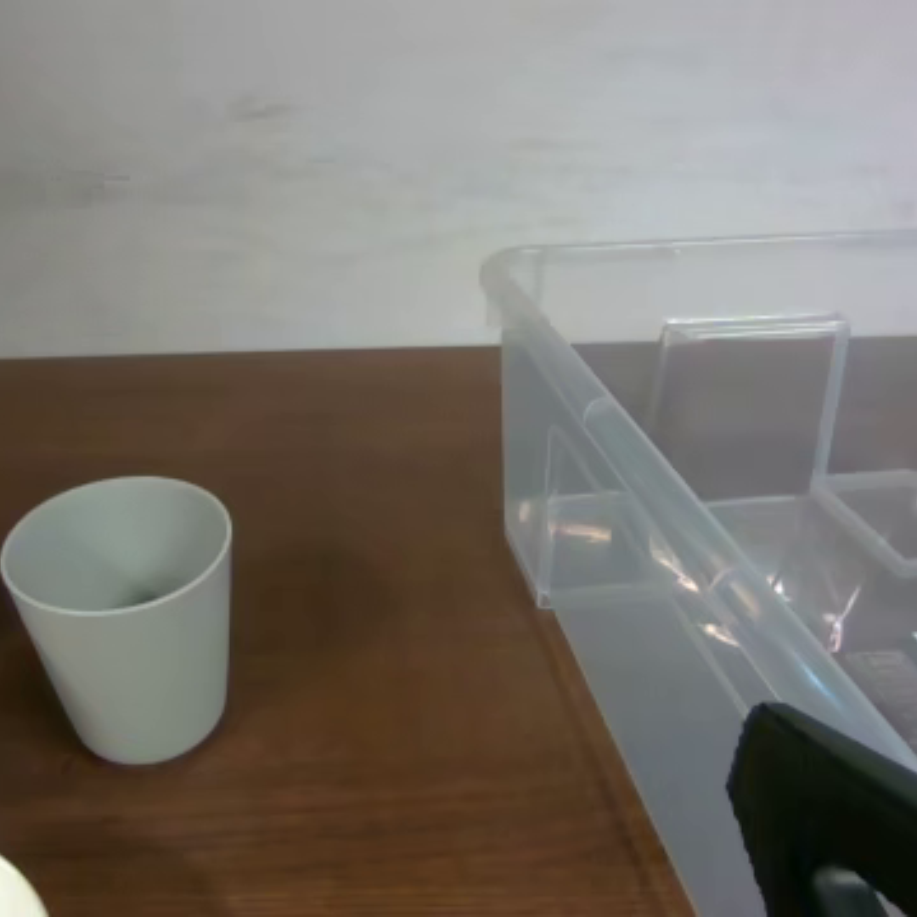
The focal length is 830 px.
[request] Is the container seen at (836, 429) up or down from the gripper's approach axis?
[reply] down
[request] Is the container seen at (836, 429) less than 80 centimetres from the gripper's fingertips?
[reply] yes
